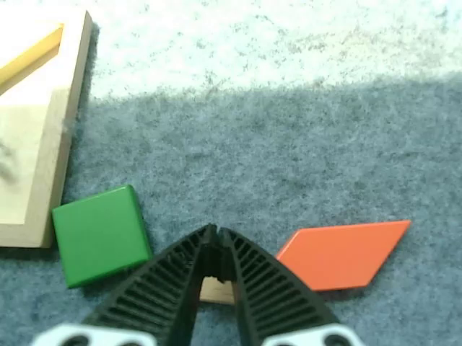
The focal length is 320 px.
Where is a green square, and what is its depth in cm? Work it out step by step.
Location: (102, 233)
Edges: (58, 250), (143, 223)
Size in pixels = √((143 - 58)² + (250 - 223)²) = 89 px
Actual size ≈ 3.6 cm
Depth = focal length × actual size / size in pixels = 320 × 3.6 / 89 = 12.9 cm
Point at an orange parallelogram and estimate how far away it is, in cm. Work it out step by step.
Location: (343, 252)
Edges: (342, 225), (347, 288)
Size in pixels = √((347 - 342)² + (288 - 225)²) = 63 px
Actual size ≈ 2.5 cm
Depth = focal length × actual size / size in pixels = 320 × 2.5 / 63 = 12.7 cm
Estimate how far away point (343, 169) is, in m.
0.152
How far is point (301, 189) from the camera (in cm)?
15.0
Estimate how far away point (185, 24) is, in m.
0.173
